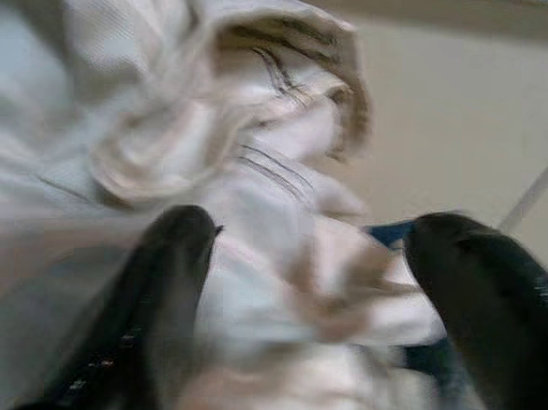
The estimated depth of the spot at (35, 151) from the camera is 11.0 cm.
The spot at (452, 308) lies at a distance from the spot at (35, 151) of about 11.8 cm.
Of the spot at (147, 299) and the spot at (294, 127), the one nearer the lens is the spot at (147, 299).
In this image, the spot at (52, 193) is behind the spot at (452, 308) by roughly 3.0 cm.
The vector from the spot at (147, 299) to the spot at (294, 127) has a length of 9.8 cm.
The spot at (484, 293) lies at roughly 7.1 cm from the camera.
